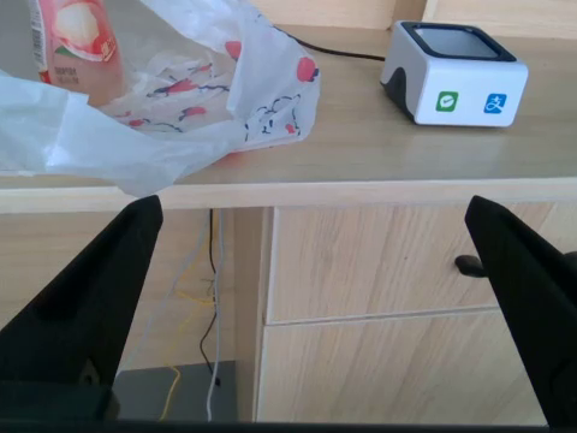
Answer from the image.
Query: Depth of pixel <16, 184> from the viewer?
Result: Around 25.7 centimetres.
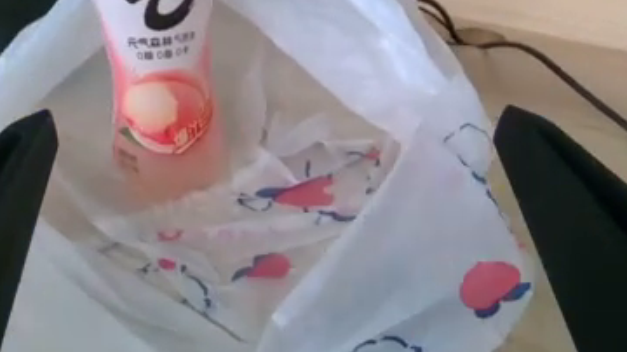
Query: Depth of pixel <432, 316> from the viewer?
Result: Around 24.5 centimetres.
